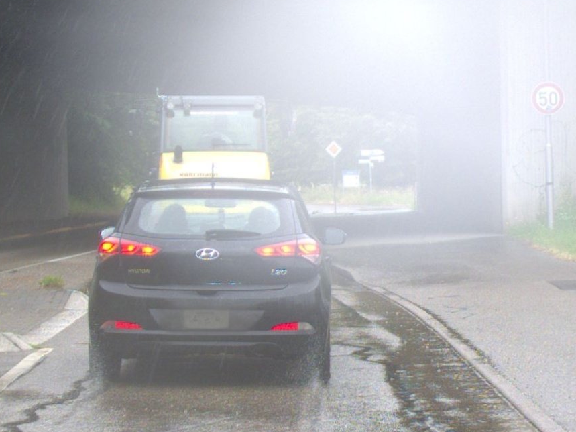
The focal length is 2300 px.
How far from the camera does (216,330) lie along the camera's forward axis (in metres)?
15.6

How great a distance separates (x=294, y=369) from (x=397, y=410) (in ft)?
3.30

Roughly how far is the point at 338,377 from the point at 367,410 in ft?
3.18

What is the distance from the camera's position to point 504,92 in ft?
175

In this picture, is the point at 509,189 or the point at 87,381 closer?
the point at 87,381

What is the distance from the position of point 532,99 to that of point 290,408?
32.6 metres

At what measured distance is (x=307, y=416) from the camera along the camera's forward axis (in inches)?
612

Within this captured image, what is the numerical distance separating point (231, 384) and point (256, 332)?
41cm

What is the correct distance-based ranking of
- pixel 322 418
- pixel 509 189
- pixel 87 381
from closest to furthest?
pixel 322 418 < pixel 87 381 < pixel 509 189

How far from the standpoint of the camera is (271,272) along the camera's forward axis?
51.3ft

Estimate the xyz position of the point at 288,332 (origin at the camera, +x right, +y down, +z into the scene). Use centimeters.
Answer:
(0, 76, 1520)

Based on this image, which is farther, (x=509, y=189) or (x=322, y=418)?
(x=509, y=189)

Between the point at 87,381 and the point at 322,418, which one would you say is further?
the point at 87,381

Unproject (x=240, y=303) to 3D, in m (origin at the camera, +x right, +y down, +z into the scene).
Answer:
(-0.32, 0.59, 15.51)

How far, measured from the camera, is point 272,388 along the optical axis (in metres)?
16.0

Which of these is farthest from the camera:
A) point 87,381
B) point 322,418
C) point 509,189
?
point 509,189

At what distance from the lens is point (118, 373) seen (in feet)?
51.3

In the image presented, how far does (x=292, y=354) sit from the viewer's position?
1550cm

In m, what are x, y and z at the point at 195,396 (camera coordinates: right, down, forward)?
(-0.63, 1.21, 15.60)

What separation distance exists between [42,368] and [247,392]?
96.2 inches

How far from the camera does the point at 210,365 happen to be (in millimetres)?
15433

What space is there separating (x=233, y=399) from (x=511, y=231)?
32459 millimetres

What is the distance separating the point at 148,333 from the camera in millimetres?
15587
